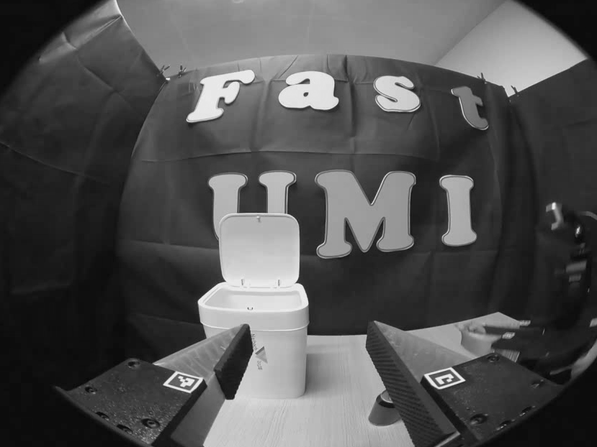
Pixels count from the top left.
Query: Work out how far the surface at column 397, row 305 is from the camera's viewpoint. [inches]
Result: Estimated at 27.1 inches.
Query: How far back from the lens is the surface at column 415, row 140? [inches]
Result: Looks like 25.9 inches.
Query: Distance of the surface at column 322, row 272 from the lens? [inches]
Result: It's about 27.7 inches away.
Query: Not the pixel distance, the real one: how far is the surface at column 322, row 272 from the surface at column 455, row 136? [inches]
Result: They're about 29.0 inches apart.
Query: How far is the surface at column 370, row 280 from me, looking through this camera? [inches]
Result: Approximately 27.4 inches.
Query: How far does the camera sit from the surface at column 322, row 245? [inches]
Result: Depth: 27.1 inches.
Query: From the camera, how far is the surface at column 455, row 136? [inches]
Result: That's 24.7 inches.
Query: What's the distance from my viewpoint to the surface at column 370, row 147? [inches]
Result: 27.0 inches from the camera.
